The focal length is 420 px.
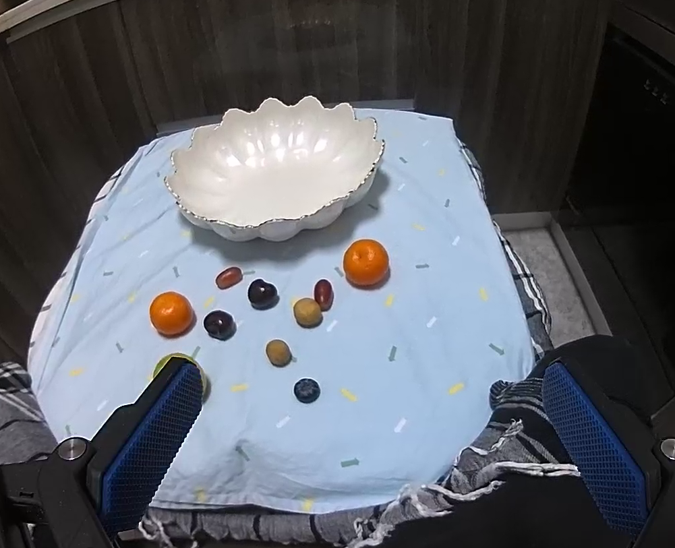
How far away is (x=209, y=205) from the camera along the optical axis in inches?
21.07

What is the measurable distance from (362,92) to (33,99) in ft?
2.672

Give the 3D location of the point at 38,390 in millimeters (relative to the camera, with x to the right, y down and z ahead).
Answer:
(-336, 137, 365)

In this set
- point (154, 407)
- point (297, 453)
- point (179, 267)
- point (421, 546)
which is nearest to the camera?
point (154, 407)

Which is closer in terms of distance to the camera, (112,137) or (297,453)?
(297,453)

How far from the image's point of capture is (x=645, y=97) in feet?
1.805

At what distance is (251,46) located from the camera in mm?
721

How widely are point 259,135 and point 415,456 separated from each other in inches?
19.59

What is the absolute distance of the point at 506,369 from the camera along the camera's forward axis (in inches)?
13.87

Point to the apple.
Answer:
[205,385]

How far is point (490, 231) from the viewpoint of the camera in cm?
46.0

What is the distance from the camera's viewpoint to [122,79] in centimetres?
75.4

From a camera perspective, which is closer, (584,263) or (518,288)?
(518,288)

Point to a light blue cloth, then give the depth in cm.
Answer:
[433, 334], 38.6 cm

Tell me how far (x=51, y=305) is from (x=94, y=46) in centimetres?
59.1

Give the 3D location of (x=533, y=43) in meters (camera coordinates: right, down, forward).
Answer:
(0.400, -0.472, 0.692)

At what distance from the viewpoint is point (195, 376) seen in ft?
0.360

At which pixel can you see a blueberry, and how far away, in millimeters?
(307, 389), 352 millimeters

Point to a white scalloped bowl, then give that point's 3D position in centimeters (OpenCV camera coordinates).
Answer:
(278,173), at (-8.6, -14.2, 58.0)

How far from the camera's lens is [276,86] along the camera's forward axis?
0.793 metres

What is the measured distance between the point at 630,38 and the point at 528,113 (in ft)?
1.025
